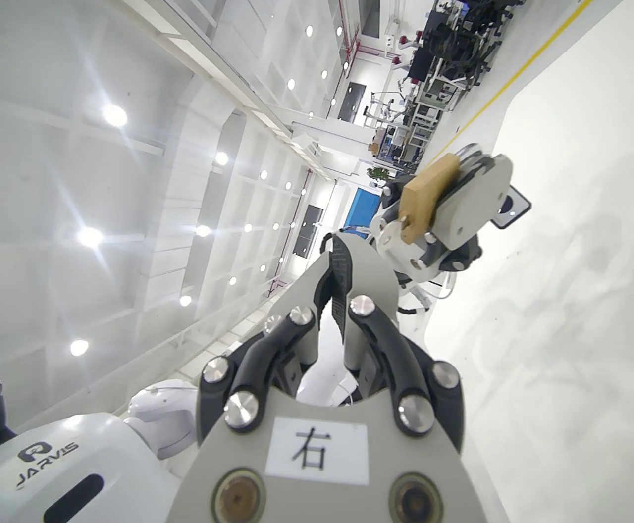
Operator: Which of the two, the surface at (x=516, y=78) or the surface at (x=439, y=338), is further from the camera?
Robot: the surface at (x=516, y=78)
Operator: Need the farther of the surface at (x=332, y=124) and the surface at (x=545, y=461) from the camera.
Robot: The surface at (x=332, y=124), by depth.
Operator: Distance of the surface at (x=345, y=129) from camera < 3 meters? Yes or no?
Robot: No
